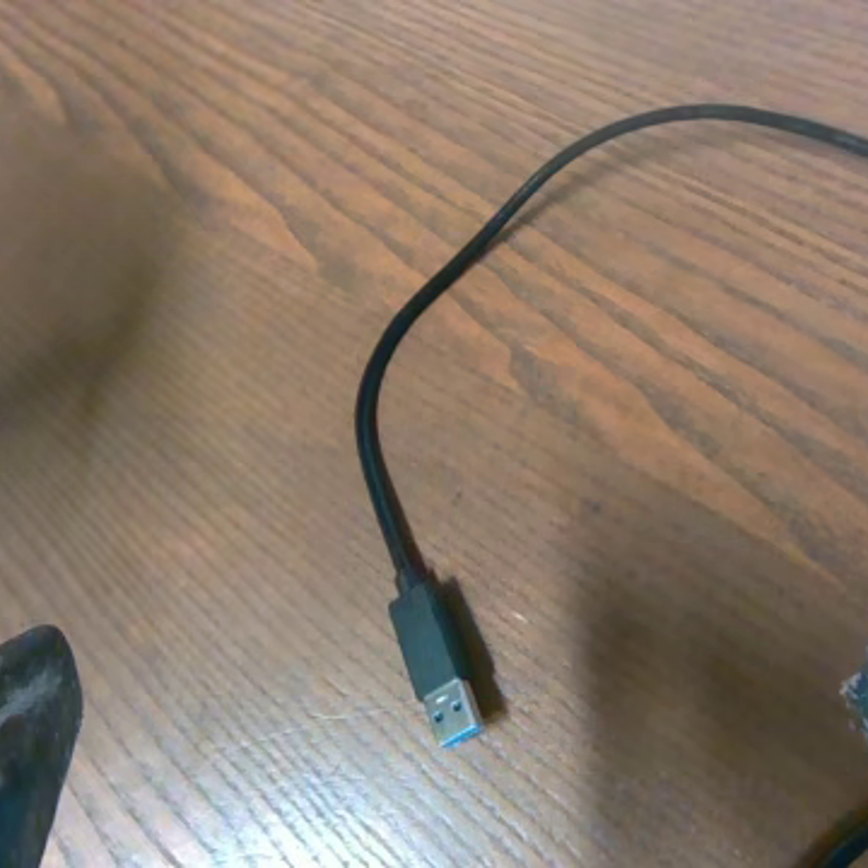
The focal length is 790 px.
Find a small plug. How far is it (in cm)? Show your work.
Location: (430, 642)
Edge pixels: (410, 582), (462, 740)
Apparent size = √((462 − 410)² + (740 − 582)²) = 166 px
Actual size ≈ 4.1 cm
Depth = focal length × actual size ÷ apparent size = 790 × 4.1 ÷ 166 = 19.5 cm
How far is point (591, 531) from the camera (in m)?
0.207
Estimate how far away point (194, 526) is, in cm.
23.5
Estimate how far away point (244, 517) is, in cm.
23.3
